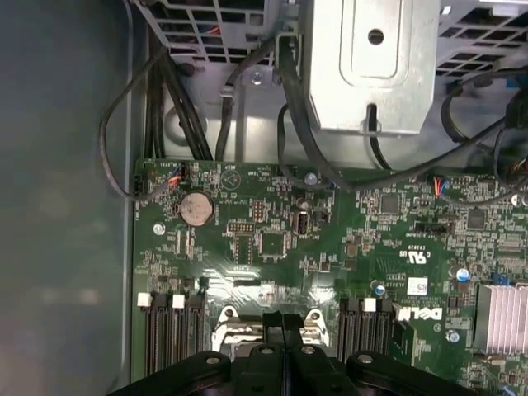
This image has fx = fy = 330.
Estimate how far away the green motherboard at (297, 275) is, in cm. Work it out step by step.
Real size ~ 25.5 cm
Opposite edges: (132, 269), (522, 284)
Apparent size = sqrt((522 - 132)**2 + (284 - 269)**2) = 390 px
Depth = focal length * real size / apparent size = 330 * 25.5 / 390 = 21.6 cm
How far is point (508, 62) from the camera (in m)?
0.18
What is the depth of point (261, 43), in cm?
17.7
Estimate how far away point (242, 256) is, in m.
0.21
